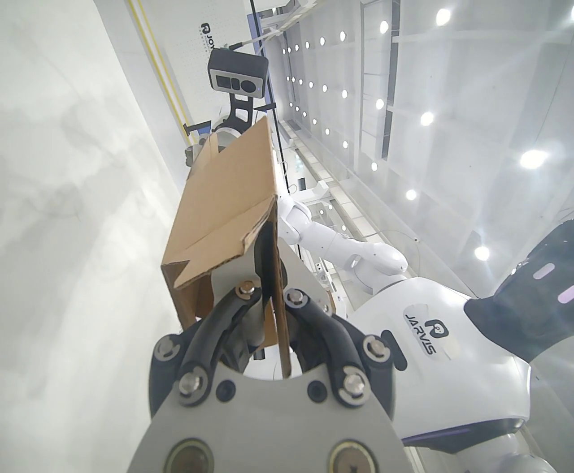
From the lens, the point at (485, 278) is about 133 inches away.
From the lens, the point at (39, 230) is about 8 inches away.
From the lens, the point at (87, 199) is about 11 inches away.
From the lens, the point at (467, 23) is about 96 inches away.
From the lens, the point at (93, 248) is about 11 inches away.
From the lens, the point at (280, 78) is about 250 inches away.
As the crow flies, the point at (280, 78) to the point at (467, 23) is 198 inches.
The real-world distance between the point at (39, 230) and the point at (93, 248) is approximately 3 inches.
